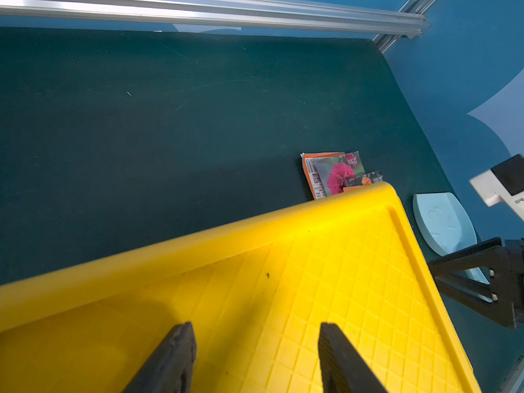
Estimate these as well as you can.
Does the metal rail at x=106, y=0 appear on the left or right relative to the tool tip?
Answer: left
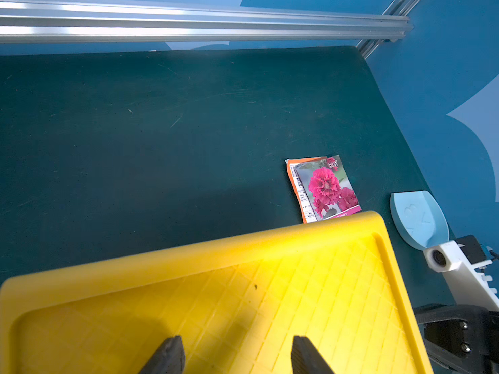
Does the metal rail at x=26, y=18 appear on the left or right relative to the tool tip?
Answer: left
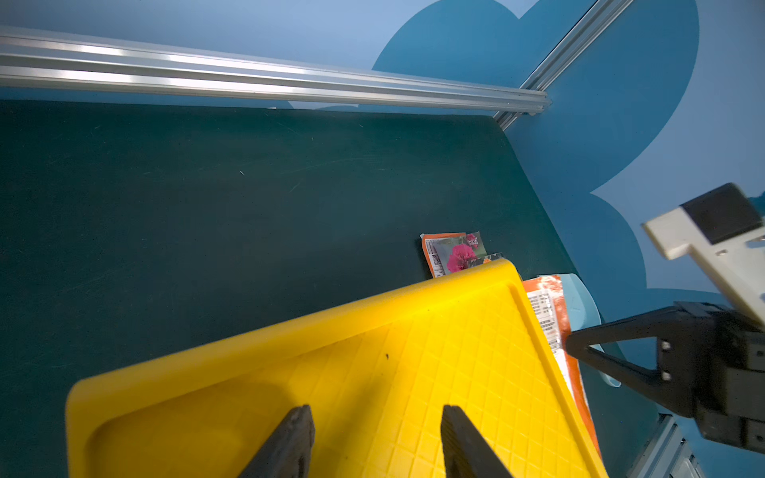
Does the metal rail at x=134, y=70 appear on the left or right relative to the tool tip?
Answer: left
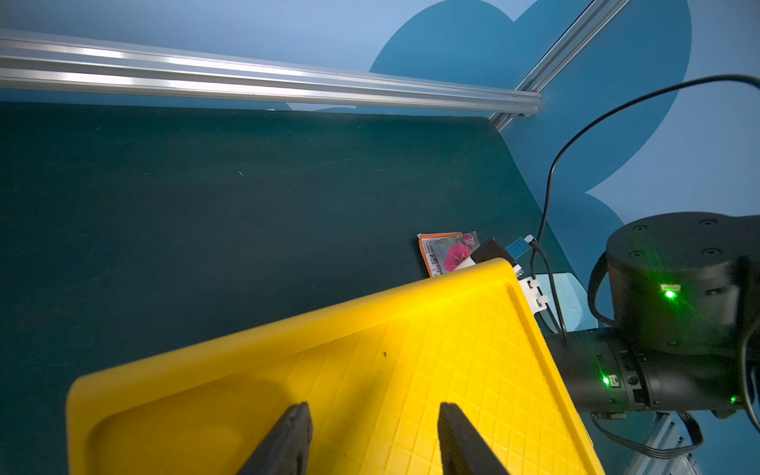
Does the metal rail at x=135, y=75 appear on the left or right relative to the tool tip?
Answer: left
